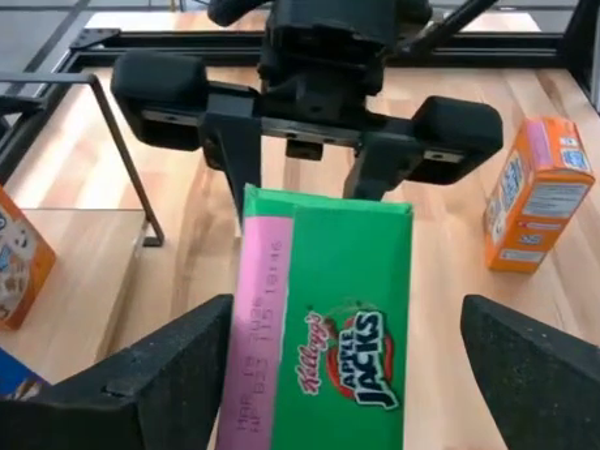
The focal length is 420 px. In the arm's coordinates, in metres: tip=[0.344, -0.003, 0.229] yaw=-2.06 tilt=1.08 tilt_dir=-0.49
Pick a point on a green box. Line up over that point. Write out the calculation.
Green box: pixel (321, 341)
Going straight down, the gripper lands at: (350, 312)
Error right in the image ≈ -0.008 m
Error up in the image ≈ -0.018 m
Image right, in the arm's axes = (cos(yaw), sin(yaw)) = (cos(-2.06), sin(-2.06)) = (-0.470, -0.883)
Image up, in the arm's axes = (-sin(yaw), cos(yaw)) = (0.883, -0.470)
Move = error right * image right + error up * image up = -0.008 * (-0.470, -0.883) + (-0.018) * (0.883, -0.470) = (-0.012, 0.016) m
New position = tip + move = (0.344, -0.003) + (-0.012, 0.016) = (0.332, 0.013) m
Distance to move = sqrt((-0.012)^2 + 0.016^2) = 0.02000 m
Lined up before moving (within 0.02 m)? 0.02000 >= 0.02, so no
